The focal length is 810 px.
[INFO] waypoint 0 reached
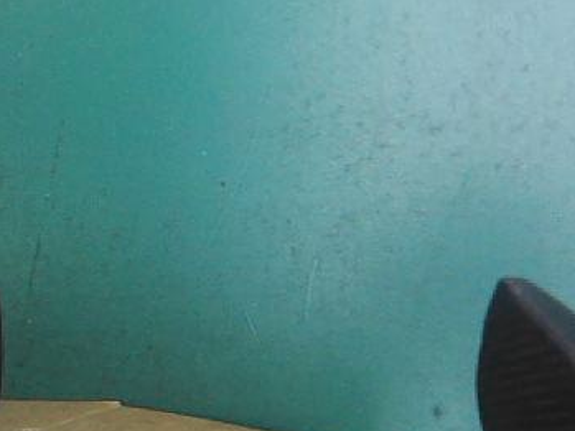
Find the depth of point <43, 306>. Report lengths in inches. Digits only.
13.8
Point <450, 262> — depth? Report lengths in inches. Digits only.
12.1
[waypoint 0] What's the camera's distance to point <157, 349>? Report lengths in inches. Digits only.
13.3
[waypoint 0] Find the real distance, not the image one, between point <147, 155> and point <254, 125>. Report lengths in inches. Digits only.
1.9
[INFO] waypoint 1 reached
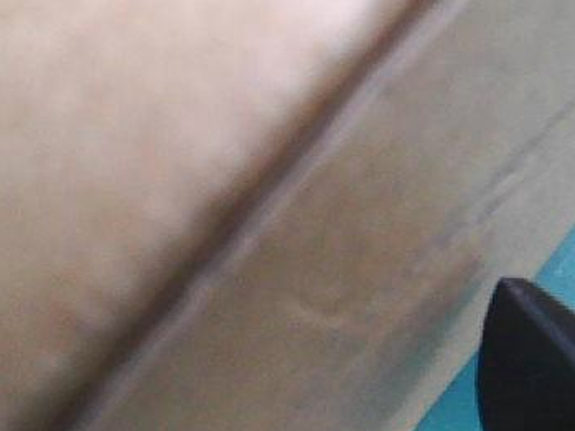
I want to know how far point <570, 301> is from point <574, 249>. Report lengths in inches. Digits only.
0.5
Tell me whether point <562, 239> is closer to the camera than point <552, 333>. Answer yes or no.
No.
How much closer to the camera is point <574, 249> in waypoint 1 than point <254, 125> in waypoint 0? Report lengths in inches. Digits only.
4.5
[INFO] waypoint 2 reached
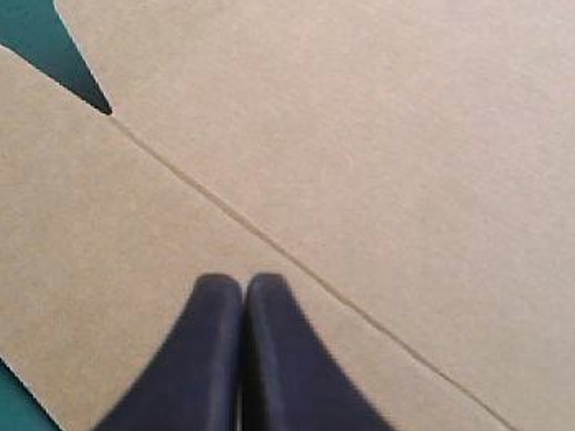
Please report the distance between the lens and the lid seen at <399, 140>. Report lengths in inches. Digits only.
13.3
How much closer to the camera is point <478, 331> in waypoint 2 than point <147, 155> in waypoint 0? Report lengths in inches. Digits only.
1.8
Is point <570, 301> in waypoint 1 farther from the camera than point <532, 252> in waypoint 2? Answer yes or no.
No.
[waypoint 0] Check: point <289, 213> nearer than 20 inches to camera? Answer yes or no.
Yes.
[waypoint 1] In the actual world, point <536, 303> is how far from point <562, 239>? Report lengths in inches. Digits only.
4.0
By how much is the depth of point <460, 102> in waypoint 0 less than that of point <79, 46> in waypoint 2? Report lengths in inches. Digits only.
3.6
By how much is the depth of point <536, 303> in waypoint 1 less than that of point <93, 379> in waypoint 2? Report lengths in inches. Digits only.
7.3
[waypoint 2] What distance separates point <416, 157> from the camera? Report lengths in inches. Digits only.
13.1
